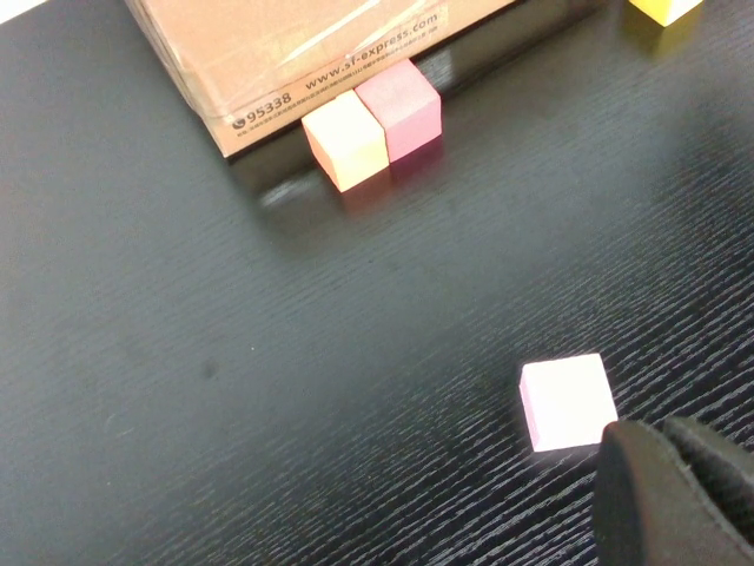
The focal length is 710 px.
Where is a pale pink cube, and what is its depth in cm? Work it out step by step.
Pixel: (566, 402)
Opposite edges: (520, 411), (612, 395)
Apparent span = sqrt((612 - 520)^2 + (411 - 395)^2) = 93 px
Actual span ≈ 4.8 cm
Distance = focal length * actual span / apparent span = 710 * 4.8 / 93 = 36.6 cm
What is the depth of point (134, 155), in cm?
46.9
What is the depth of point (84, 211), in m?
0.45
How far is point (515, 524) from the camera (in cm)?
34.1
